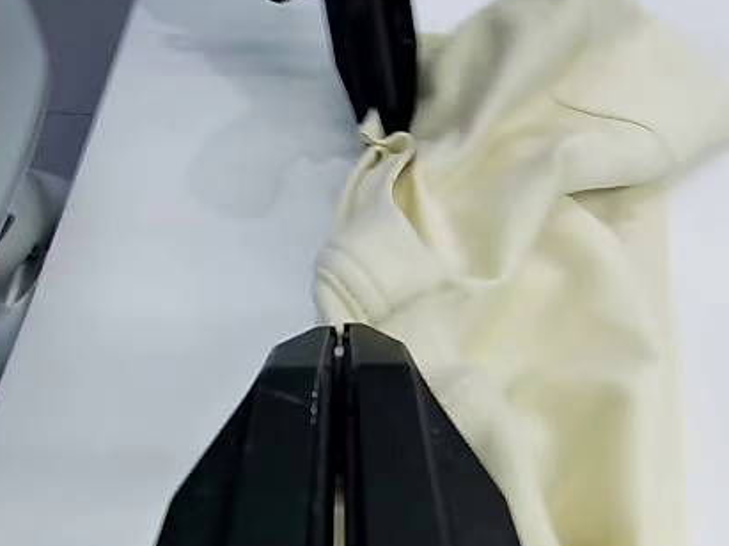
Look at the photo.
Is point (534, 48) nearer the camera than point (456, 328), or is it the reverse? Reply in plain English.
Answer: The nearer one is point (456, 328).
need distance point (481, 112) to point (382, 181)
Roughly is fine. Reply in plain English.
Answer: About 0.04 m apart.
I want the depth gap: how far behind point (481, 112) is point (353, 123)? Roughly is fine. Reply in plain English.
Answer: Approximately 0.05 m.
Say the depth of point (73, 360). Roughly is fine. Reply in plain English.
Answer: Estimated at 0.18 m.
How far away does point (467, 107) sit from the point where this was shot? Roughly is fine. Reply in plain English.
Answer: The depth is 0.20 m.
